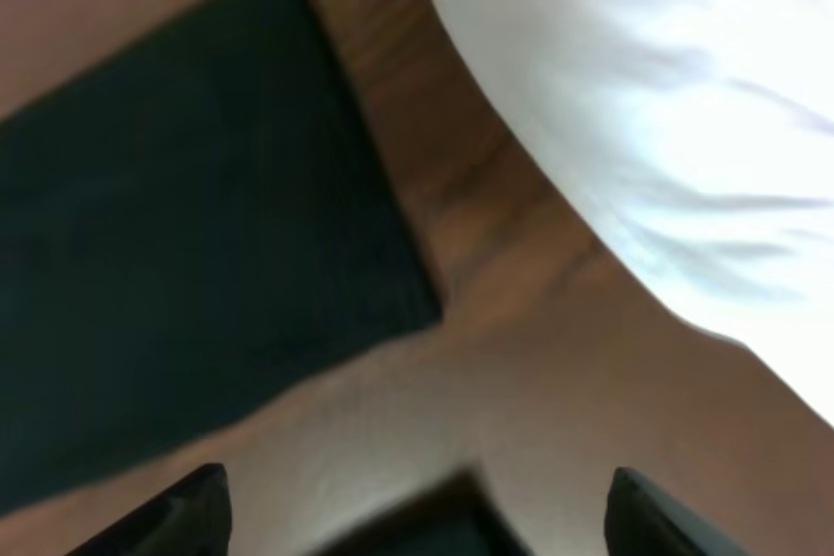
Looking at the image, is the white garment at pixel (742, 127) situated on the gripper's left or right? right
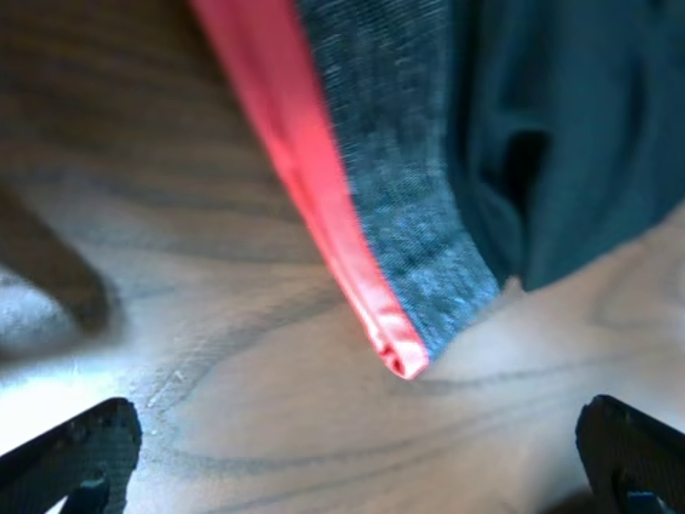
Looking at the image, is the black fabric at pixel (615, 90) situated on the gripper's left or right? right
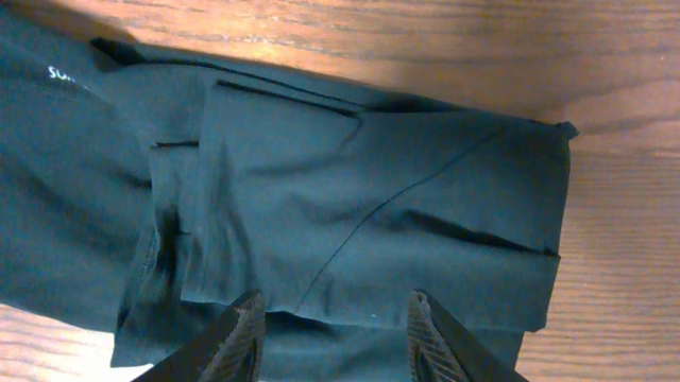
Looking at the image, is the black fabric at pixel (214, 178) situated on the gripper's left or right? left
